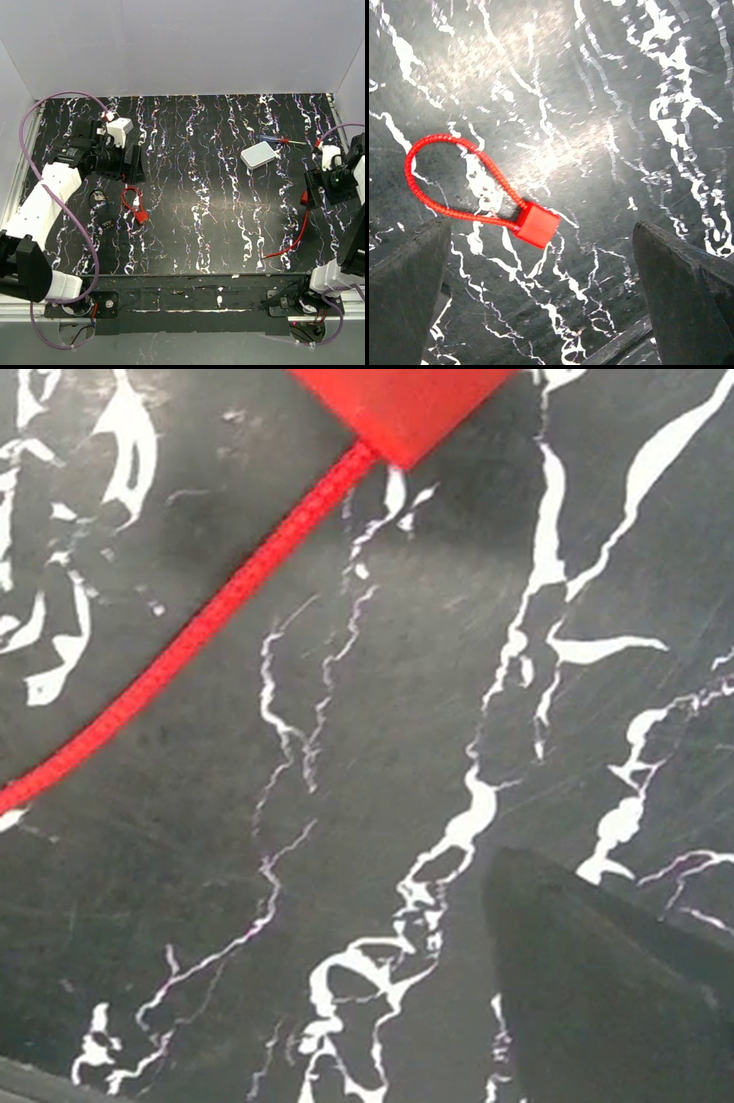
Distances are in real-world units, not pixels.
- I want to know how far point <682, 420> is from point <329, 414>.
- Approx. 6.6 cm.
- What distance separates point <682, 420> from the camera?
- Approx. 20.0 cm.
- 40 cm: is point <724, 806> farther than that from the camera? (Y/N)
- N.
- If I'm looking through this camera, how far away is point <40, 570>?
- Approx. 21.5 cm.
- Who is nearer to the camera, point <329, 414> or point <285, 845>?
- Point <329, 414>.
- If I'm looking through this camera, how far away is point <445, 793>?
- Approx. 24.4 cm.
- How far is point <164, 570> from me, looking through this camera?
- Approx. 21.5 cm.
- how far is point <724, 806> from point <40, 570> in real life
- Approx. 16.4 cm.
